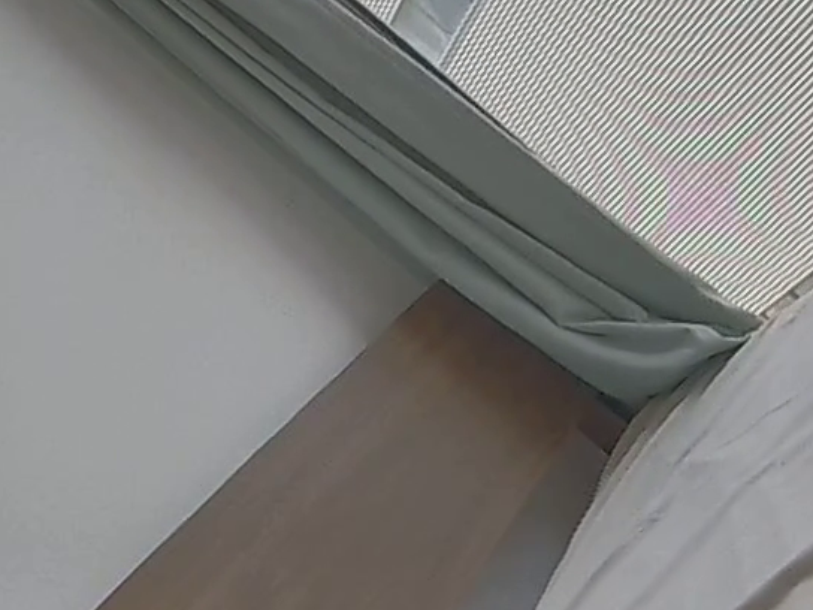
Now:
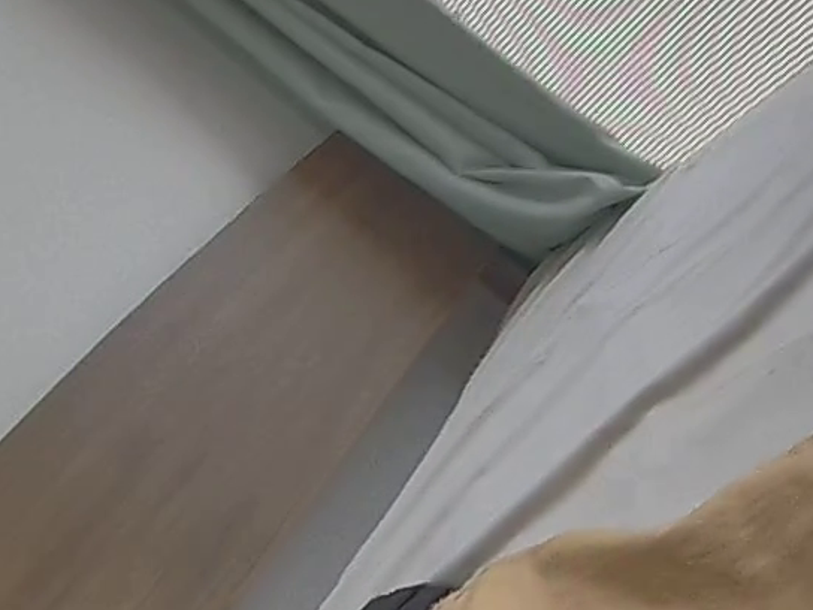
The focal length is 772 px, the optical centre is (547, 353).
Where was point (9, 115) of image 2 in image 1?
[121, 262]
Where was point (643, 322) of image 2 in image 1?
[770, 486]
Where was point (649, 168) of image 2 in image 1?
[744, 316]
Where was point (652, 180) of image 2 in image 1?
[750, 330]
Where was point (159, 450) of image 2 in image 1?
[274, 600]
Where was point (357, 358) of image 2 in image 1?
[464, 506]
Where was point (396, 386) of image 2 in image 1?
[502, 534]
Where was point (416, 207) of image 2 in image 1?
[514, 354]
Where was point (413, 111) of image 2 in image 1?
[515, 264]
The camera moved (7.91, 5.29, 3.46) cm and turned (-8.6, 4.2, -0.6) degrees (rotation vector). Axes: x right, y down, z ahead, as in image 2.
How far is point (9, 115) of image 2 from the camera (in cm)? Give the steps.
Match in image 1: (121, 262)
Lens distortion: too large to triangulate
Estimated depth ≈ 111.4 cm
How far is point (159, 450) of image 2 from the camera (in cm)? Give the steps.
Match in image 1: (274, 600)
Lens distortion: too large to triangulate
Estimated depth ≈ 102.3 cm
